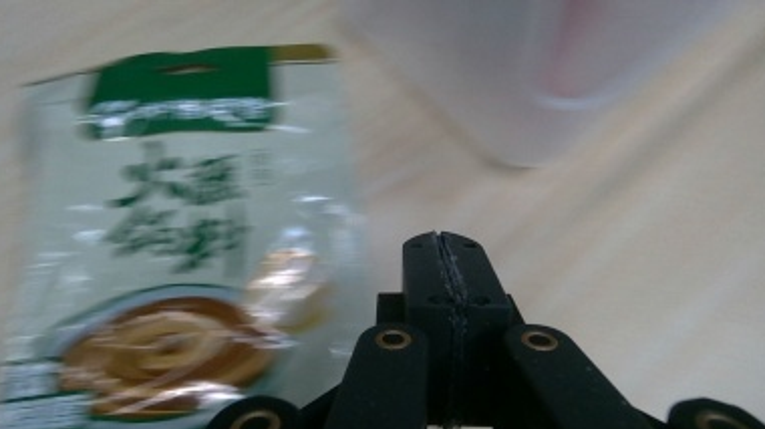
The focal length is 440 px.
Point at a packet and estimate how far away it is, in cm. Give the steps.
Position in the image: (232, 218)
Edge pixels: (26, 269), (360, 258)
Span in pixels = sqrt((360 - 26)**2 + (269 - 258)**2) = 334 px
Real span ~ 12.4 cm
Depth = focal length * real span / span in pixels = 440 * 12.4 / 334 = 16.3 cm
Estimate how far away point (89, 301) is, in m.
0.15
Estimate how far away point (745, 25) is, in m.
0.21
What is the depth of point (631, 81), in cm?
19.9
